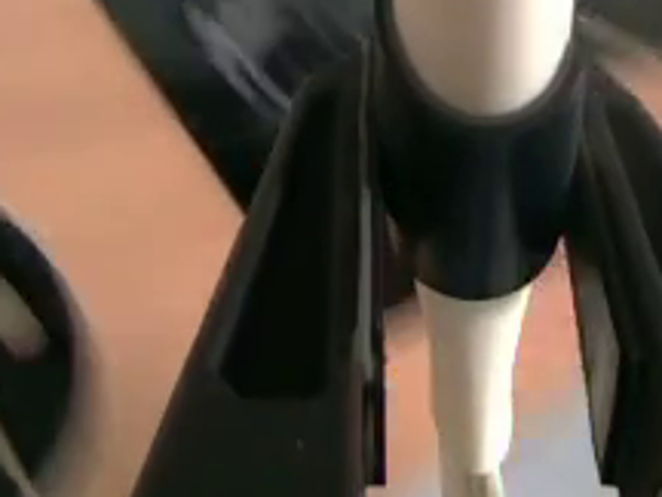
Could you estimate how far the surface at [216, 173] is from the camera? around 74.8 centimeters
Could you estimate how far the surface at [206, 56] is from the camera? around 83.7 centimeters
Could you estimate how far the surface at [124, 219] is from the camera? around 66.6 centimeters
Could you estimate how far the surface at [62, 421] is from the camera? around 30.5 centimeters
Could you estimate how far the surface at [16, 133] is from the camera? around 65.5 centimeters
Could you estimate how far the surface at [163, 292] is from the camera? around 64.5 centimeters
